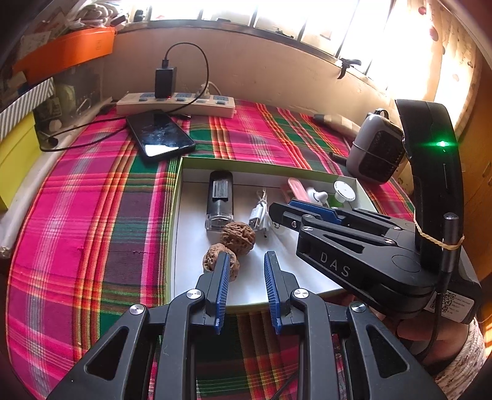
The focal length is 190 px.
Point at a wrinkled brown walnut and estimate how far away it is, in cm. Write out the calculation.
Position in the image: (238, 236)
Edges: (224, 226), (252, 248)
Size in pixels = √((252 − 224)² + (248 − 226)²) = 36 px
Physical size ≈ 2.9 cm
Distance = focal length × physical size ÷ size in pixels = 190 × 2.9 ÷ 36 = 15.3 cm
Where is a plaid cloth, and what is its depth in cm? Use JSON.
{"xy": [91, 252], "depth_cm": 13.0}
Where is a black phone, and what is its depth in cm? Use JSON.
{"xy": [159, 138], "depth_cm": 24.5}
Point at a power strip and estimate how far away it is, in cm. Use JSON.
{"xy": [214, 106], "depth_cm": 33.2}
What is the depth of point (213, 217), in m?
0.163
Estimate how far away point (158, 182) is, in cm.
20.2
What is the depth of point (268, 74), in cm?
43.5
